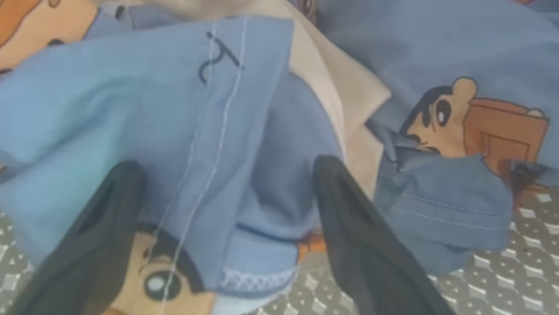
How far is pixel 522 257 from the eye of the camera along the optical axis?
0.593 ft

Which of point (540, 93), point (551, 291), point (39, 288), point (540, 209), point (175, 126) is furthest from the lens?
point (540, 209)

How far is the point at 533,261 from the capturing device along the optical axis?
178 mm

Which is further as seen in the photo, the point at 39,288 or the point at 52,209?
the point at 52,209

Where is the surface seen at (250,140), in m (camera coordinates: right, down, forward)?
(-0.006, -0.003, 0.088)

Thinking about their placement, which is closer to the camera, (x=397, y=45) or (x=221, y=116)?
(x=221, y=116)

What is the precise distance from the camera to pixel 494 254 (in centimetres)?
18.8

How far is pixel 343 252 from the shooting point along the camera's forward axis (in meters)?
0.09

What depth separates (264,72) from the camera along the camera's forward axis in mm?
86

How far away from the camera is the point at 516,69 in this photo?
134mm

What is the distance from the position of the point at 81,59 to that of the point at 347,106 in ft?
0.30

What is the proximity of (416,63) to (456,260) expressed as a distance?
90mm

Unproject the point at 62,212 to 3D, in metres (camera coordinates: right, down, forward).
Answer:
(-0.052, 0.014, 0.101)

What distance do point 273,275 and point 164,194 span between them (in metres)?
0.03

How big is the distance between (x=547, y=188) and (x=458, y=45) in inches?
3.61

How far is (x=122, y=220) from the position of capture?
86 mm

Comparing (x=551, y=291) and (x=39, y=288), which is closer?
(x=39, y=288)

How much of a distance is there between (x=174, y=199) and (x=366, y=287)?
4.3 cm

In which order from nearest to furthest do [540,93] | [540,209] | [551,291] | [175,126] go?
[175,126] < [540,93] < [551,291] < [540,209]

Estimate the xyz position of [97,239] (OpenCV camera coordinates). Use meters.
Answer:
(-0.034, 0.015, 0.079)

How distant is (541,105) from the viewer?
0.14 m

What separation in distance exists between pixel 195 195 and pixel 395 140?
0.314ft

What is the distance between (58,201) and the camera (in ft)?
0.33
